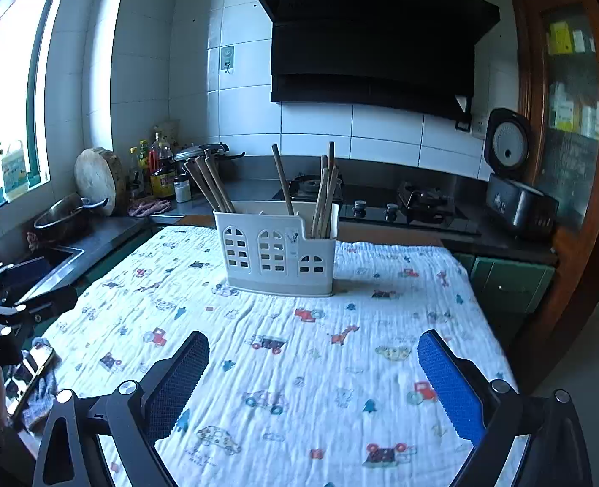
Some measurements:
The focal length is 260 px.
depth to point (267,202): 43.2 cm
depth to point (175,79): 109.5 cm
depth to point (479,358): 27.9 cm
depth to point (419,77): 83.6 cm
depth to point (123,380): 25.2 cm
